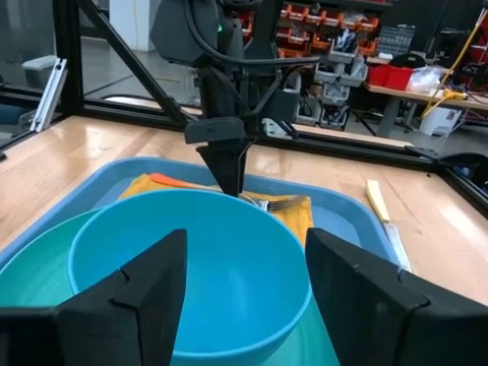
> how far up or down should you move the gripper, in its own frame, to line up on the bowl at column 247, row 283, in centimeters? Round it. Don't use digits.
Ten centimetres down.
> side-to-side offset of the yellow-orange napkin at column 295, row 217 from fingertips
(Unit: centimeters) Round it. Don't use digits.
Eight centimetres to the right.
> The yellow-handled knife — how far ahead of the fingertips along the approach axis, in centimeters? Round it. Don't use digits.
Thirty-four centimetres.
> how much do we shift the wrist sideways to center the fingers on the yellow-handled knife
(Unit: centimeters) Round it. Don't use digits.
Twenty-two centimetres to the right.
